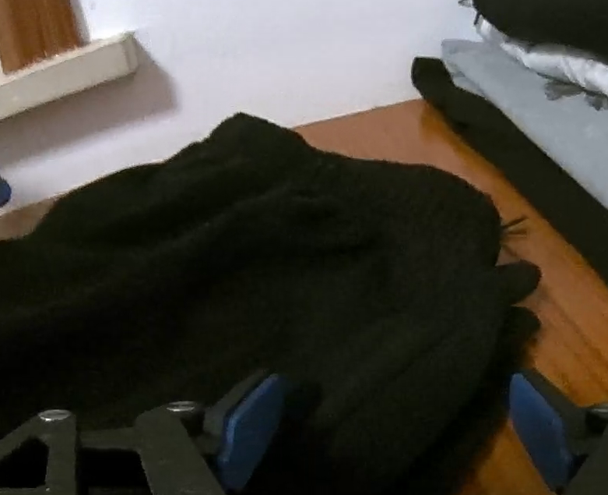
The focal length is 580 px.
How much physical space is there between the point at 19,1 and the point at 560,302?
42.6 centimetres

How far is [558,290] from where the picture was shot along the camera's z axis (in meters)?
0.249

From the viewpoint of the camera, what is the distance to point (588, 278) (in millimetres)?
249

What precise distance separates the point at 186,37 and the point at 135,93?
2.41 inches

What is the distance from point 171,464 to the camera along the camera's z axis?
0.269 ft

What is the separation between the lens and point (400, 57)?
1.533ft

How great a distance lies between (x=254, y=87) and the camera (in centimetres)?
46.5

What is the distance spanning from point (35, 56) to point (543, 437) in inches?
17.39

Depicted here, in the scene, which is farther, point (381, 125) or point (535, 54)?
point (381, 125)

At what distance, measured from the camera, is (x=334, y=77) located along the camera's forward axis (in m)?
0.469

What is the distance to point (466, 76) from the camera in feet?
1.389

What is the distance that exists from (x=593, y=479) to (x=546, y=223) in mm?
241

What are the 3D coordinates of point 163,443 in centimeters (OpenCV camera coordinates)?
(-2.3, 3.1, 8.8)

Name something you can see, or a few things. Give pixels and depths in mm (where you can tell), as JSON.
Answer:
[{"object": "black knit sweater", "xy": [197, 266]}, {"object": "wooden table", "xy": [602, 337], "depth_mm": 218}]

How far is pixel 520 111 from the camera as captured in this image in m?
0.349

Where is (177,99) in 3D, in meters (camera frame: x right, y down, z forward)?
(-0.105, -0.119, 0.460)
